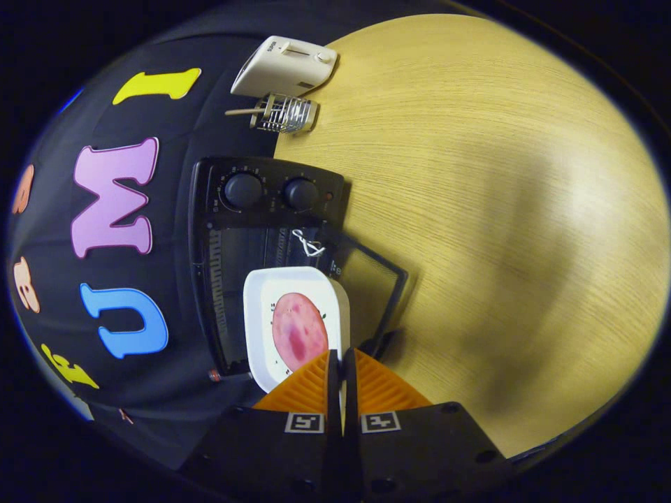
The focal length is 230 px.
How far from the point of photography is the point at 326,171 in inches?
9.79

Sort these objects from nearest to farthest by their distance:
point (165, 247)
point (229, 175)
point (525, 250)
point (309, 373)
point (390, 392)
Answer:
point (390, 392)
point (309, 373)
point (525, 250)
point (229, 175)
point (165, 247)

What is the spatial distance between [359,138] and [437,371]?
340 mm

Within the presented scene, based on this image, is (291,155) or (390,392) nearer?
(390,392)

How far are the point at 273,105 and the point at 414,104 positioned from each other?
0.811 ft

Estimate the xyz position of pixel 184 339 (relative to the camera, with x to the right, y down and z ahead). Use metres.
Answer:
(-0.547, 0.352, 0.635)

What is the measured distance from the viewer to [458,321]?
18.8cm

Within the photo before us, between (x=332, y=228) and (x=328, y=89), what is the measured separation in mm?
296

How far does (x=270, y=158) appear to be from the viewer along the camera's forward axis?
20.4cm

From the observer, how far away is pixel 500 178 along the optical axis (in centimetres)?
14.3

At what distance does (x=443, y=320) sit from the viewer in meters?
0.20

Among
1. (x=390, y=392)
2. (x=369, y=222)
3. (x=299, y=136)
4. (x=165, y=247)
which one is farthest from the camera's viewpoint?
(x=165, y=247)

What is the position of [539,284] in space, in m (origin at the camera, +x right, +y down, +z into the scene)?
(0.161, 0.028, 0.125)

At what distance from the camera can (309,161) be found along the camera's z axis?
1.189 feet

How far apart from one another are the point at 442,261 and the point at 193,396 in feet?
3.78

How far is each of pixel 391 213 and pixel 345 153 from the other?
12.5 cm

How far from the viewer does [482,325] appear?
168 mm

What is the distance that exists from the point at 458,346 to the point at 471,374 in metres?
0.04

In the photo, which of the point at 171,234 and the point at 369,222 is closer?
the point at 369,222

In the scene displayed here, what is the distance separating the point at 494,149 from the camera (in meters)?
0.14

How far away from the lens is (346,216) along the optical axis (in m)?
0.30

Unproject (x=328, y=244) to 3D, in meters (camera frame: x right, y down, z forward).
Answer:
(-0.008, -0.010, 0.261)

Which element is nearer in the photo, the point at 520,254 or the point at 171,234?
the point at 520,254
